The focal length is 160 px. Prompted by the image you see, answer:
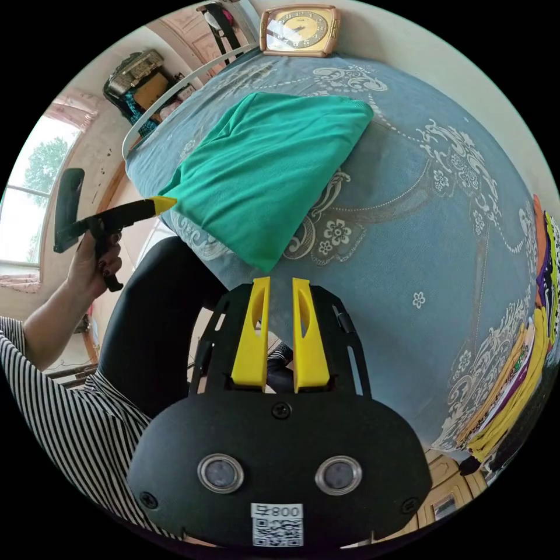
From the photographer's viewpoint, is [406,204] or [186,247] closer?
[406,204]

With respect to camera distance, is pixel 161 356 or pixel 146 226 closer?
pixel 161 356

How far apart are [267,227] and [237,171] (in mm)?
137

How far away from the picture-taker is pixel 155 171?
1.221 ft

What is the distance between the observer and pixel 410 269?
225mm

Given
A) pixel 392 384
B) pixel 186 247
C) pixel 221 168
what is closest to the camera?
pixel 392 384

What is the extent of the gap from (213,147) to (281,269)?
1.038 feet

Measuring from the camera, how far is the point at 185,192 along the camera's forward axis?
0.902 ft

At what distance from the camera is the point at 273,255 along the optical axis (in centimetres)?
25.6

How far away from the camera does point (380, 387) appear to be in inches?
8.72

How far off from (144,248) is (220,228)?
79.11 inches

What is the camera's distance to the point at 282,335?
0.272 metres

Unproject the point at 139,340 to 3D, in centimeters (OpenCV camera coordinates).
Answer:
(-26.4, 10.7, 22.6)

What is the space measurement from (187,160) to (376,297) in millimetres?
480

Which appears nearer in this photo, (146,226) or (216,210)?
(216,210)

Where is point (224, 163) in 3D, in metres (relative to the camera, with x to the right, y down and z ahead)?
(-0.112, -0.243, 0.264)

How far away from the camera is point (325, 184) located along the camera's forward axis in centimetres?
24.4

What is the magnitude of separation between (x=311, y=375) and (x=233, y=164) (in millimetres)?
354

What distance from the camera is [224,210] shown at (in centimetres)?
25.0

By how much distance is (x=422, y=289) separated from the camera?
8.51 inches

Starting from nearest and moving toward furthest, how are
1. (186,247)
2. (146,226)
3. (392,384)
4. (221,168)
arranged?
1. (392,384)
2. (221,168)
3. (186,247)
4. (146,226)

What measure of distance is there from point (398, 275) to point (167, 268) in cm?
46.4

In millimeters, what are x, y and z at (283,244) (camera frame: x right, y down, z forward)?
(6, -62, 254)
